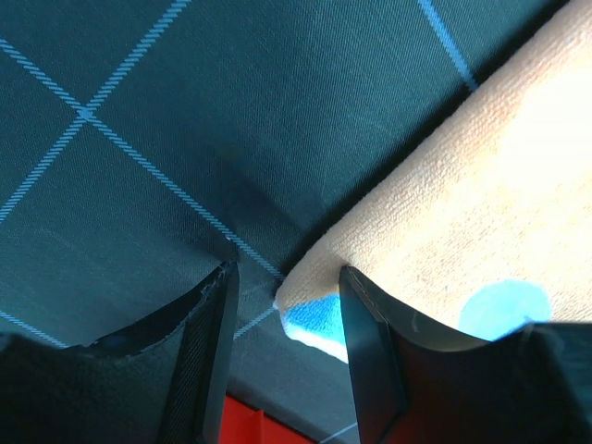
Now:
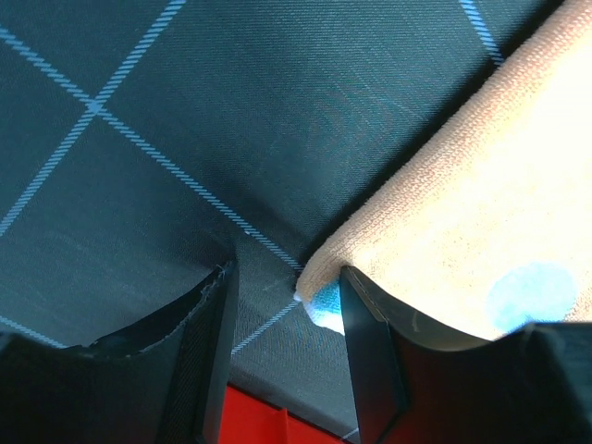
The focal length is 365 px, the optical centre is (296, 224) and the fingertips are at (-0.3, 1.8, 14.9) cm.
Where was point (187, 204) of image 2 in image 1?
[171, 208]
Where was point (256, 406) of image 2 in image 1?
[235, 407]
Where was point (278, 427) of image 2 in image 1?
[255, 429]
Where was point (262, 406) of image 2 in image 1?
[240, 407]
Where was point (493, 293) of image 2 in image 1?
[466, 309]
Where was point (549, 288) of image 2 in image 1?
[524, 306]
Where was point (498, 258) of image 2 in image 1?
[472, 274]
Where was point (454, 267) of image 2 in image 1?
[428, 282]
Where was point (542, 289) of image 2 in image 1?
[516, 306]
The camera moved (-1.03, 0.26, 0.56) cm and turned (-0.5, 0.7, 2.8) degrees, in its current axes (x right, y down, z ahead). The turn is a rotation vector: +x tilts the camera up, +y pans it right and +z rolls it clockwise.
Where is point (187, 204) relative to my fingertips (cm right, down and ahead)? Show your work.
Same point in image 1: (171, 208)
Lens distortion: small
Without the rotation = (171, 208) rotated by (0.5, -0.7, -2.8) degrees = (165, 211)
Parallax in x = 165 − 187 = -22 px
Pixels from centre = 165 − 296 = -131 px
Depth = (focal length × move right − pixels from centre × move ahead) / parallax = (365 × (-1.03) − (-131) × 0.56) / (-22) = (-375.95 − (-73.36)) / (-22) = -302.59 / (-22) = 13.8 cm
Right of the camera = (x − centre x) × depth / focal length = (187 − 296) × 13.8 / 365 = -4.1 cm
Down from the camera = (y − centre y) × depth / focal length = (204 − 224) × 13.8 / 365 = -0.8 cm
Offset = (right, down, depth) − fingertips = (-4.1, -0.8, 13.8) − (-0.3, 1.8, 14.9) = (-3.8, -2.6, -1.1) cm
Between the fingers? no
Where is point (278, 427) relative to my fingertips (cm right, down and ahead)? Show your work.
Same point in image 1: (255, 429)
Lens distortion: small, but the shift is too small to rely on once the turn is undone
Depth by eye ≈ 18.3 cm
Right of the camera = (x − centre x) × depth / focal length = (278 − 296) × 18.3 / 365 = -0.9 cm
Down from the camera = (y − centre y) × depth / focal length = (427 − 224) × 18.3 / 365 = 10.2 cm
Offset = (right, down, depth) − fingertips = (-0.9, 10.2, 18.3) − (-0.3, 1.8, 14.9) = (-0.6, 8.4, 3.4) cm
Between the fingers? no
